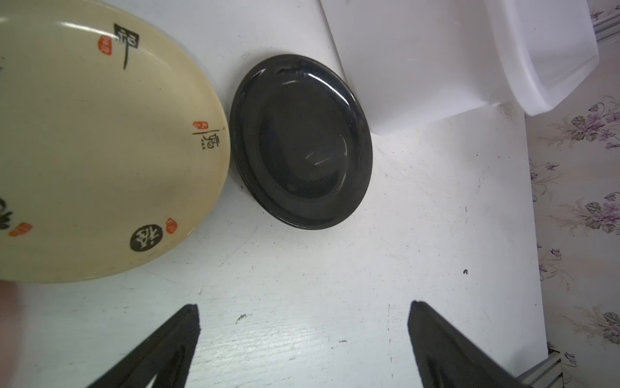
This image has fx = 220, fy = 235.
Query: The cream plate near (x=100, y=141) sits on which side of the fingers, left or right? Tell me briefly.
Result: That's left.
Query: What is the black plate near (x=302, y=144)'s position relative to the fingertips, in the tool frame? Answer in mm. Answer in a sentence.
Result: The black plate near (x=302, y=144) is 1 millimetre to the left, 32 millimetres up and 144 millimetres forward.
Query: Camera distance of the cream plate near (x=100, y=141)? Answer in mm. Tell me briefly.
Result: Estimated at 136 millimetres.
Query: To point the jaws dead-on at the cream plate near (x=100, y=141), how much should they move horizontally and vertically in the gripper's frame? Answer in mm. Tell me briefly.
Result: It's 126 millimetres left and 53 millimetres up.
